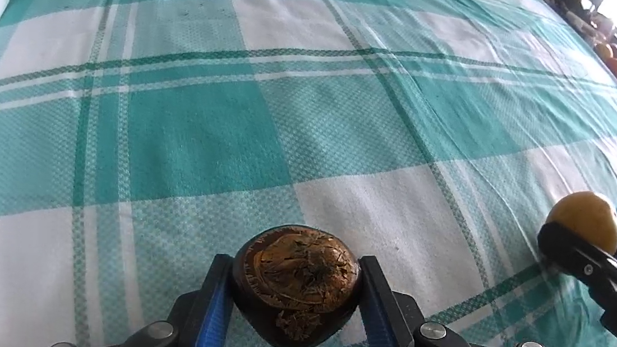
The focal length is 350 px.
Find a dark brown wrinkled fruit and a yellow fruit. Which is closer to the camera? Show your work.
Dark brown wrinkled fruit: at (296, 276), depth ≈ 9.9 cm
Yellow fruit: at (585, 212), depth ≈ 13.3 cm
Compare the depths: 9.9 < 13.3
Answer: dark brown wrinkled fruit
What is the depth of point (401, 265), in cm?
14.4
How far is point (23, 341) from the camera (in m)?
0.092
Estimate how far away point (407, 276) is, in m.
0.142
